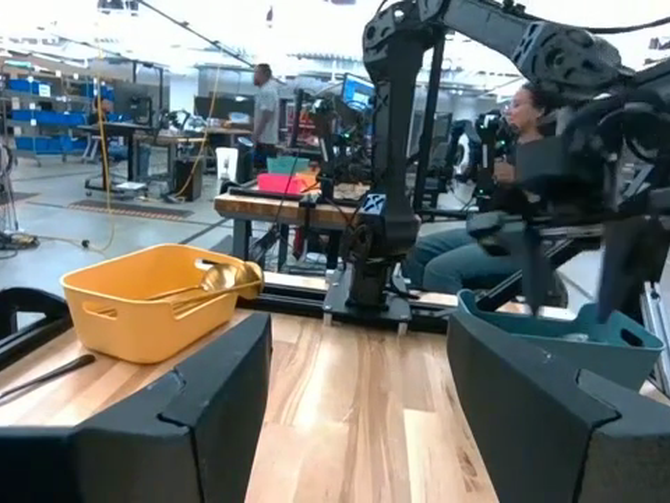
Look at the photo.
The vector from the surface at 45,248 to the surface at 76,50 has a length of 2.69 metres.
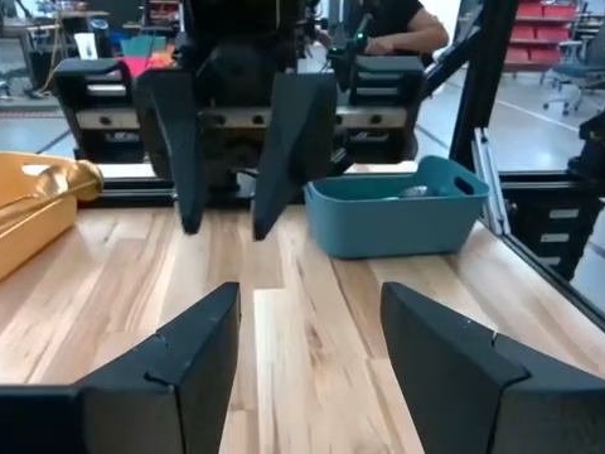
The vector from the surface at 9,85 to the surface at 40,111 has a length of 0.93 metres.
